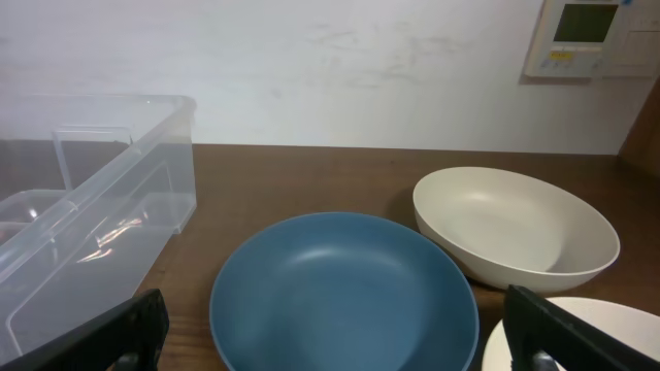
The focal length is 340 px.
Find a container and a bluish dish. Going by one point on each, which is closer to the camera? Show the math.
Container: at (97, 184), depth: about 22.6 cm
Bluish dish: at (342, 297), depth: about 31.4 cm
Depths: 22.6 < 31.4
Closer: container
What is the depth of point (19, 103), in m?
0.397
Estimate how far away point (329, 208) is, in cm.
44.5
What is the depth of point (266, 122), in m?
0.616
